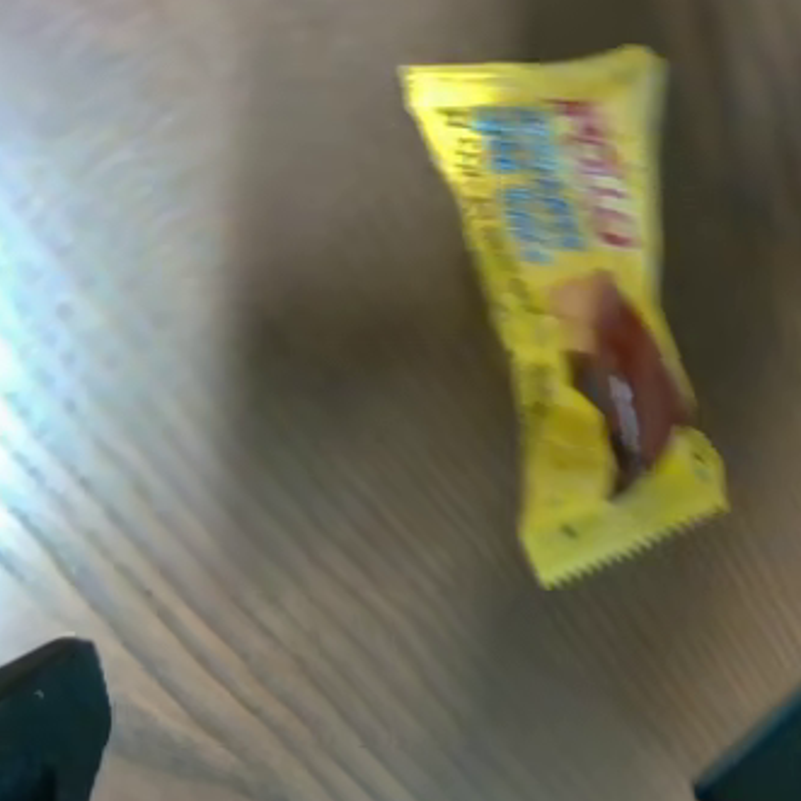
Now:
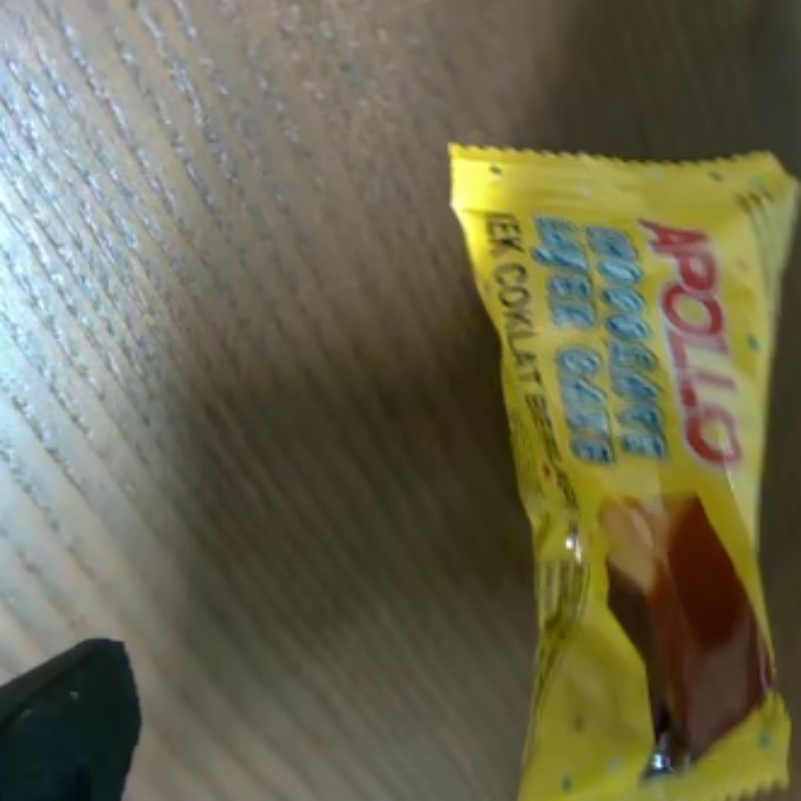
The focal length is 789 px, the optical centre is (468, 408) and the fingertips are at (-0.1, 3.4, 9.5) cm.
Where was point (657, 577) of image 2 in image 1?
[593, 336]
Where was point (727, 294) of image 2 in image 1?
[616, 137]
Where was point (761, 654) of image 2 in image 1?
[670, 380]
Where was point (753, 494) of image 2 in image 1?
[653, 268]
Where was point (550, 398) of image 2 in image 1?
[500, 225]
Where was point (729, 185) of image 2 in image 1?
[607, 67]
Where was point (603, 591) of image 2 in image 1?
[563, 374]
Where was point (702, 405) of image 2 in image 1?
[607, 210]
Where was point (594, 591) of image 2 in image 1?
[558, 380]
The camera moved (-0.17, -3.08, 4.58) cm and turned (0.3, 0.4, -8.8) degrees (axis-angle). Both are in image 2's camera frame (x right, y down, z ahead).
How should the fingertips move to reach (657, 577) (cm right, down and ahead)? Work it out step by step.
Same point in image 1: (593, 336)
Lens distortion: small
With the camera's turn undone = (593, 336) rotated by (-0.3, -0.4, 8.8) degrees = (597, 360)
Shift in y = 360 - 577 = -217 px
Pixels from centre = 360 - 408 = -48 px
Depth = (focal length * move down - pixels from centre * move ahead) / shift = (789 * (-3.08) - (-48) * 4.58) / (-217) = (-2430.12 - (-219.84)) / (-217) = -2210.28 / (-217) = 10.2 cm
Right of the camera = (x - centre x) * depth / focal length = (657 - 468) * 10.2 / 789 = 2.4 cm
Down from the camera = (y - centre y) * depth / focal length = (577 - 408) * 10.2 / 789 = 2.2 cm
Offset = (right, down, depth) - fingertips = (2.4, 2.2, 10.2) - (-0.1, 3.4, 9.5) = (2.5, -1.2, 0.7) cm
Between the fingers? maybe
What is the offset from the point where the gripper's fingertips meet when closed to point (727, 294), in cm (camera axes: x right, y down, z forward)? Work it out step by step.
Same point in image 1: (616, 137)
Lens distortion: small
With the camera's turn undone = (616, 137) rotated by (-0.3, -0.4, 8.8) degrees = (649, 167)
Shift in y = 167 - 294 = -127 px
Pixels from centre = 167 - 408 = -241 px
Depth = (focal length * move down - pixels from centre * move ahead) / shift = (789 * (-3.08) - (-241) * 4.58) / (-127) = (-2430.12 - (-1103.78)) / (-127) = -1326.34 / (-127) = 10.4 cm
Right of the camera = (x - centre x) * depth / focal length = (727 - 468) * 10.4 / 789 = 3.4 cm
Down from the camera = (y - centre y) * depth / focal length = (294 - 408) * 10.4 / 789 = -1.5 cm
Offset = (right, down, depth) - fingertips = (3.4, -1.5, 10.4) - (-0.1, 3.4, 9.5) = (3.5, -4.9, 0.9) cm
Between the fingers? no
